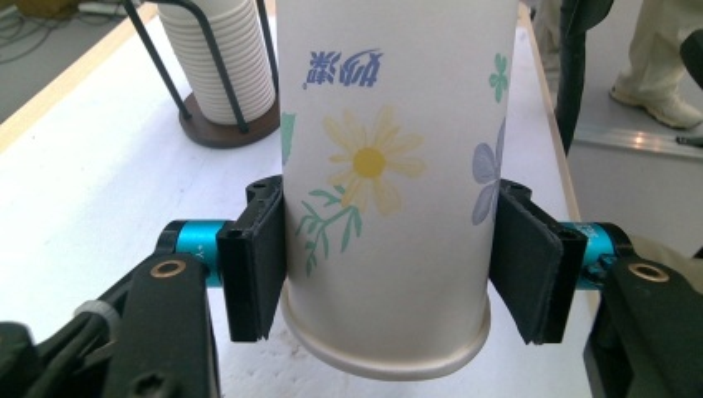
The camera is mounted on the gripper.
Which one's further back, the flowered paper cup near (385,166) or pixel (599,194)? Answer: Pixel (599,194)
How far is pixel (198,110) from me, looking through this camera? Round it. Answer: 14 inches
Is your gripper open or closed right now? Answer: Closed on an object
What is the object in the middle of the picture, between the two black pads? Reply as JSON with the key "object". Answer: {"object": "paper cup"}
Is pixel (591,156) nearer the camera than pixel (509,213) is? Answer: No
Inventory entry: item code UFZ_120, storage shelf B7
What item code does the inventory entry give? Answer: The item code is UFZ_120.
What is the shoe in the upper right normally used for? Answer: It is worn on the foot to protect it while walking.
